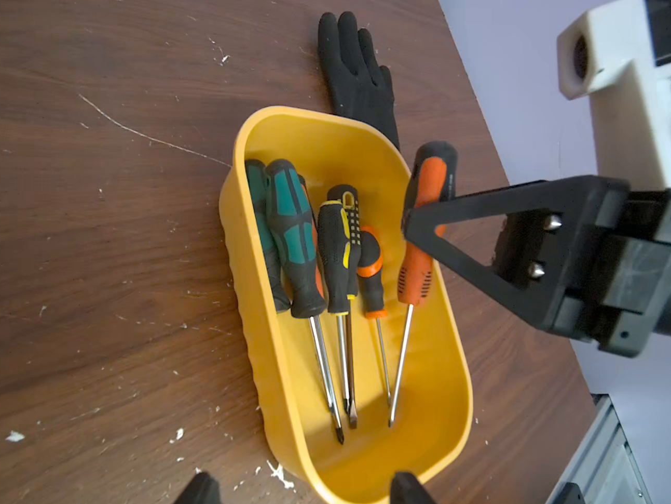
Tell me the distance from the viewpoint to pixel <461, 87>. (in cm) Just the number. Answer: 61
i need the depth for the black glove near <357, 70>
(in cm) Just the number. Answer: 39
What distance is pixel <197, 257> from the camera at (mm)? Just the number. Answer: 240
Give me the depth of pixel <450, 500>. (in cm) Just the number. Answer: 32
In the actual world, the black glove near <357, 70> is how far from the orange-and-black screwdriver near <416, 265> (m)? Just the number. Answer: 0.27
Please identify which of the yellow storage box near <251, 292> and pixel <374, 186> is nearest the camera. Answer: yellow storage box near <251, 292>
